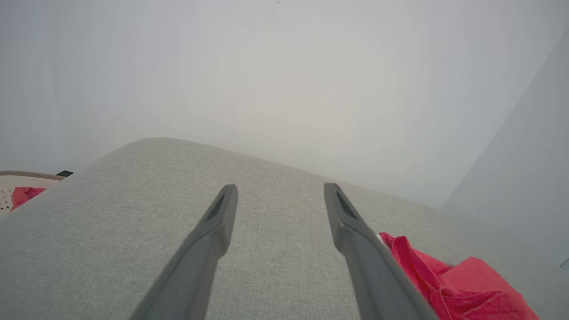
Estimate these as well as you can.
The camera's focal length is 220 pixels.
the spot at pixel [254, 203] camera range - 31.2cm
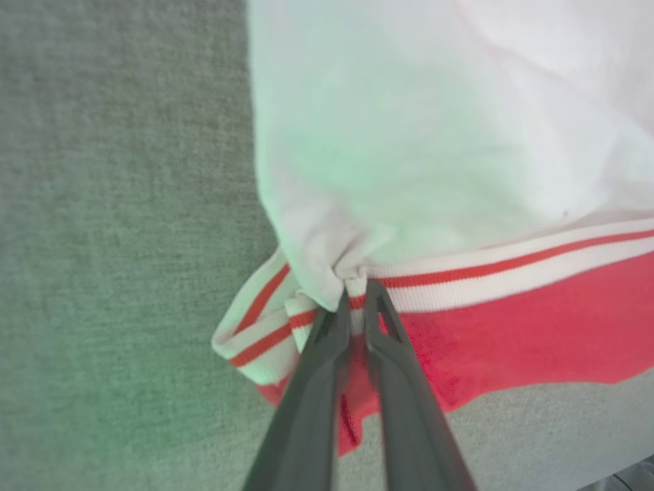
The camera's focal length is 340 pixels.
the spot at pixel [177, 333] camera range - 9.8cm
